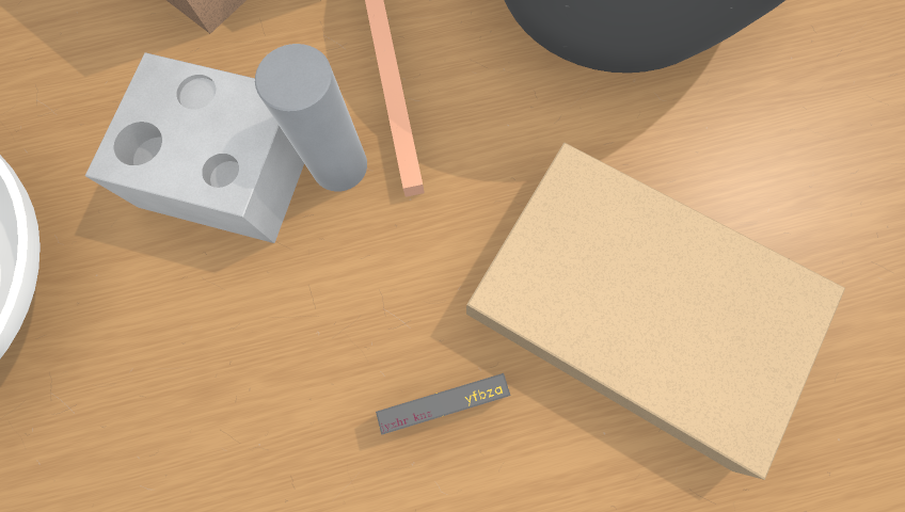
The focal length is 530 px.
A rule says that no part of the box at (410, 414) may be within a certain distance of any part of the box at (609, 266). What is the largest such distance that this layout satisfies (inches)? 0.7 inches
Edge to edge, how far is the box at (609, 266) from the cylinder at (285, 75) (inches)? 3.6 inches
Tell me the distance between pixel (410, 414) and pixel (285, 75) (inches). 6.3 inches
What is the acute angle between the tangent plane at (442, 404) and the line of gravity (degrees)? 90 degrees
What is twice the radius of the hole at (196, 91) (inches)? 0.8 inches
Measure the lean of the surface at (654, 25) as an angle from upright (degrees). 11 degrees
